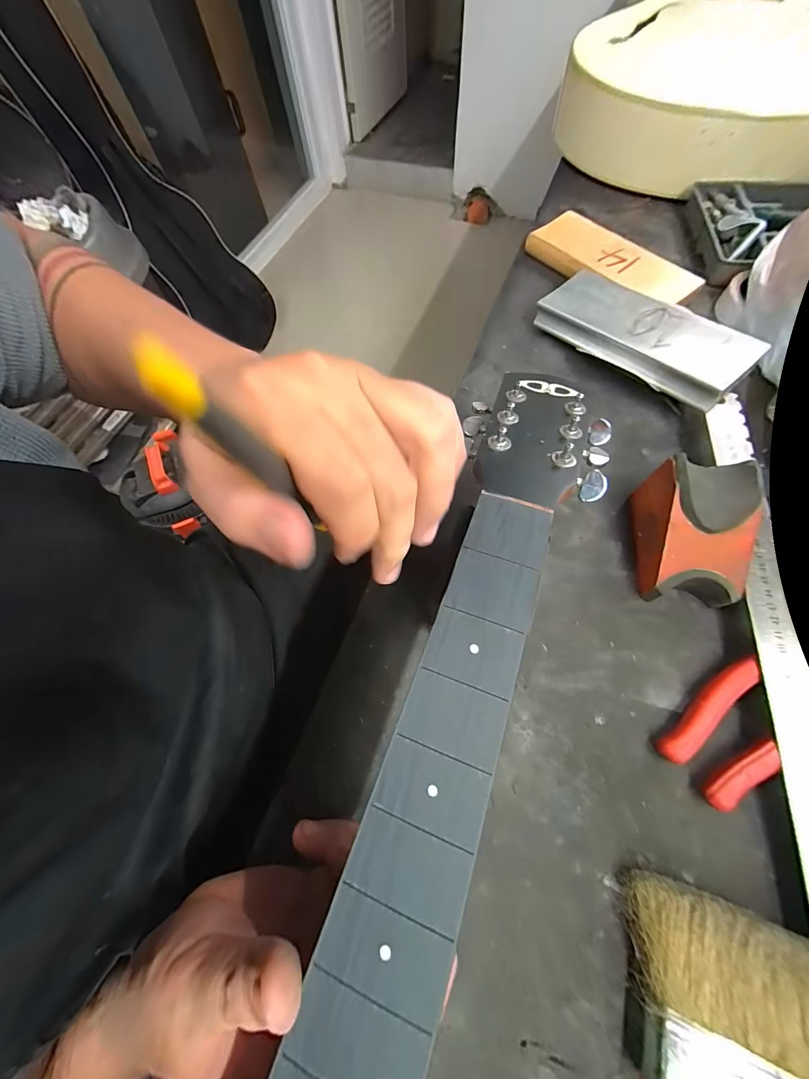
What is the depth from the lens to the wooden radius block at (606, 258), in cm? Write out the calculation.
Edge pixels: (538, 227), (684, 304)
Physical size across the view ≈ 19.7 cm
Apparent size = √((684 − 538)² + (304 − 227)²) = 165 px
Focal length ≈ 370 px
Depth = focal length × physical size / apparent size = 370 × 19.7 / 165 = 44.2 cm
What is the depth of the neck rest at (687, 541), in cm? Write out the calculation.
Edge pixels: (712, 468), (712, 605)
Physical size across the view ≈ 10.7 cm
Apparent size = 605 − 468 = 137 px
Depth = focal length × physical size / apparent size = 370 × 10.7 / 137 = 28.9 cm
